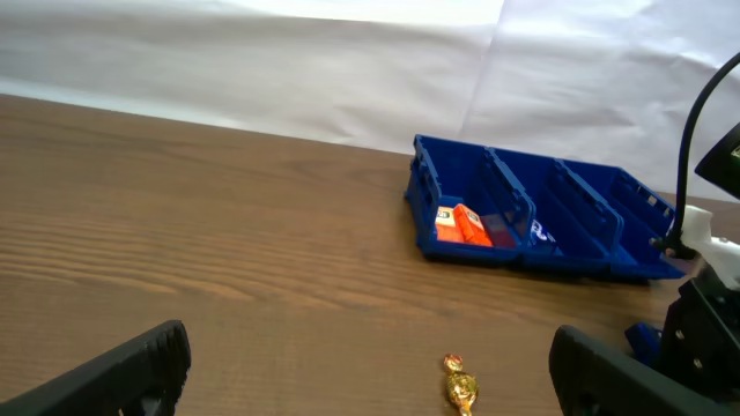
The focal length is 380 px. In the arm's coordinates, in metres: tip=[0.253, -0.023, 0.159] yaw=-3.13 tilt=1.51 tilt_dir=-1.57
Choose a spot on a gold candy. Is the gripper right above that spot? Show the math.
Gold candy: pixel (459, 380)
Spot straight below the gripper: below the picture
Offset right in the picture ≈ 0.094 m
Offset up in the picture ≈ 0.108 m
Picture right, in the arm's axes = (cos(yaw), sin(yaw)) = (cos(-3.13), sin(-3.13)) = (-1.000, -0.012)
Picture up, in the arm's axes = (-sin(yaw), cos(yaw)) = (0.012, -1.000)
Move = offset right × picture right + offset up × picture up = 0.094 × (-1.000, -0.012) + 0.108 × (0.012, -1.000) = (-0.093, -0.109) m
Target = tip + move = (0.253, -0.023) + (-0.093, -0.109) = (0.160, -0.132) m
Length of the move = √((-0.093)² + (-0.109)²) = 0.143 m
Lined up (within 0.02 m)? 0.143 ≥ 0.02, so no
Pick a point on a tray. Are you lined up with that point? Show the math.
Tray: pixel (601, 218)
Spot straight below the gripper: below the picture
Offset right in the picture ≈ 0.262 m
Offset up in the picture ≈ 0.291 m
Picture right, in the arm's axes = (cos(yaw), sin(yaw)) = (cos(-3.13), sin(-3.13)) = (-1.000, -0.012)
Picture up, in the arm's axes = (-sin(yaw), cos(yaw)) = (0.012, -1.000)
Move = offset right × picture right + offset up × picture up = 0.262 × (-1.000, -0.012) + 0.291 × (0.012, -1.000) = (-0.259, -0.294) m
Target = tip + move = (0.253, -0.023) + (-0.259, -0.294) = (-0.006, -0.317) m
Length of the move = √((-0.259)² + (-0.294)²) = 0.392 m
Lined up (within 0.02 m)? 0.392 ≥ 0.02, so no
